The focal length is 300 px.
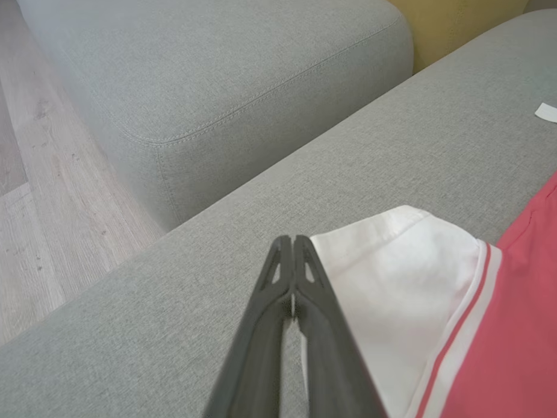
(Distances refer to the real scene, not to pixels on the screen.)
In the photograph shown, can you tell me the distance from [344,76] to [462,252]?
386 mm

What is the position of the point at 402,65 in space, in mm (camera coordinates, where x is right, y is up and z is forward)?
(233, 271, 546)

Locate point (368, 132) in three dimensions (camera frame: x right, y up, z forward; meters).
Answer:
(0.092, 0.078, 0.297)

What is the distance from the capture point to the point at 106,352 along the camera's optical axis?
199 mm

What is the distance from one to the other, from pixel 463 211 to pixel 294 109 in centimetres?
29.6

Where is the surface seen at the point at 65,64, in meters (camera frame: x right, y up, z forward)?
(-0.396, 0.269, 0.556)

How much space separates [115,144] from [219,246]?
299 millimetres

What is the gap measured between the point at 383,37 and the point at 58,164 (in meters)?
0.945

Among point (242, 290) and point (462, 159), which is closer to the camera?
point (242, 290)

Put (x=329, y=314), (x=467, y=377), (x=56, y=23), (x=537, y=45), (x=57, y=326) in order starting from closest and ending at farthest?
1. (x=329, y=314)
2. (x=467, y=377)
3. (x=57, y=326)
4. (x=537, y=45)
5. (x=56, y=23)

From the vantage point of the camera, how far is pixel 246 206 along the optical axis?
267mm

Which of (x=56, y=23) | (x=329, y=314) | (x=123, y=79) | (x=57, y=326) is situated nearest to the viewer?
(x=329, y=314)

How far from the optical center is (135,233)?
0.696 meters

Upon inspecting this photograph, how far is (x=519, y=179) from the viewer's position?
0.223m

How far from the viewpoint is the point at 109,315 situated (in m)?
0.222

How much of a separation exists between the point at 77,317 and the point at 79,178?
2.489ft

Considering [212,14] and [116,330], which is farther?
[212,14]

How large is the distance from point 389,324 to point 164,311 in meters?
0.153

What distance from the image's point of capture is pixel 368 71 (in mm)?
495

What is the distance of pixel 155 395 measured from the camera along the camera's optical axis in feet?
0.574

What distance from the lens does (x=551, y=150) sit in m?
0.236

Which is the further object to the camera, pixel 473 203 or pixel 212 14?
pixel 212 14

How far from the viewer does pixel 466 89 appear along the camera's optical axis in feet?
1.021
